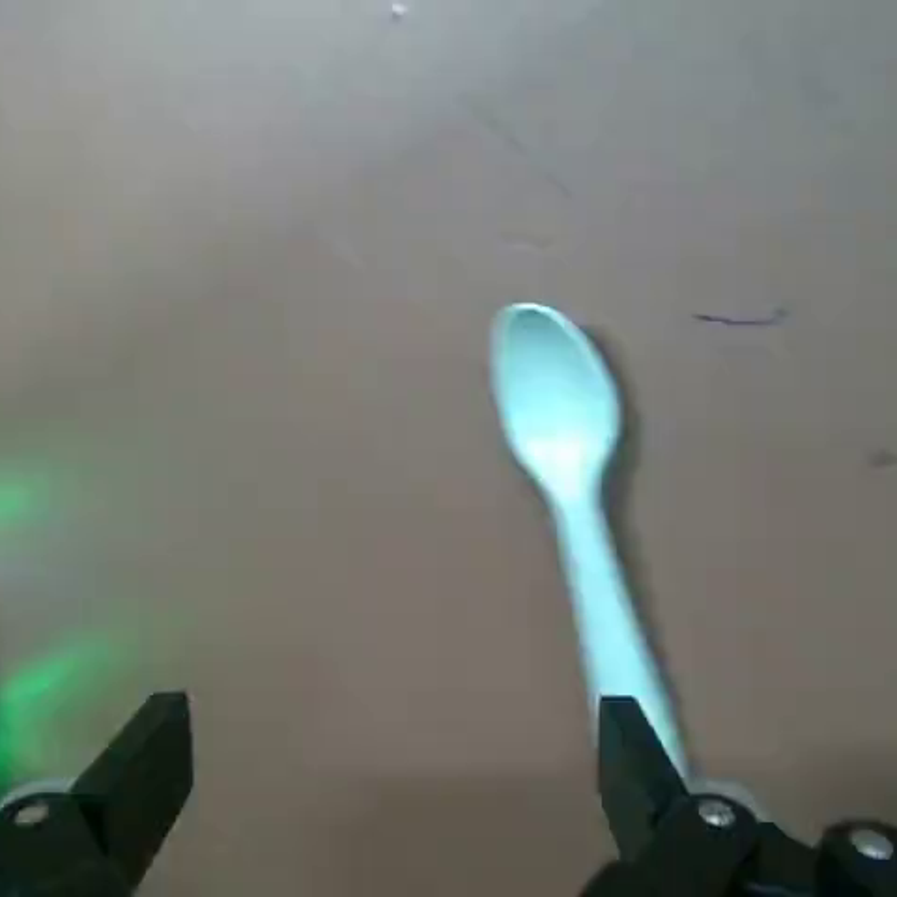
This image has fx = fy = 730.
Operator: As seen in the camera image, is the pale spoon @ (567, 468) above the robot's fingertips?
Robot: Yes.
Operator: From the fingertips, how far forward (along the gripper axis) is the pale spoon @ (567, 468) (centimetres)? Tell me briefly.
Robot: About 5.7 centimetres, forward only.
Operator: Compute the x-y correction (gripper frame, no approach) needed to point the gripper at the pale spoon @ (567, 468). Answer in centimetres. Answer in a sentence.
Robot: The gripper should go 4.5 centimetres right and 4.4 centimetres up.
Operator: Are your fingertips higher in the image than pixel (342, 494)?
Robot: No.
